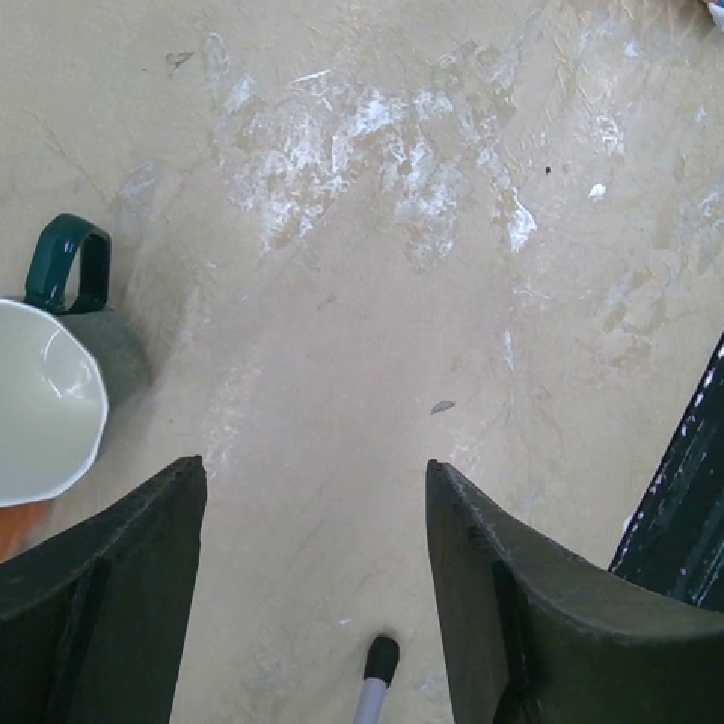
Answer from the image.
Is the mug at x=17, y=368 left or right of the fingertips from this viewpoint?
=> Left.
Hey, if I nudge the gripper 6 cm forward, are the fingertips going to end up past the mug at x=17, y=368? True or false?
=> False.
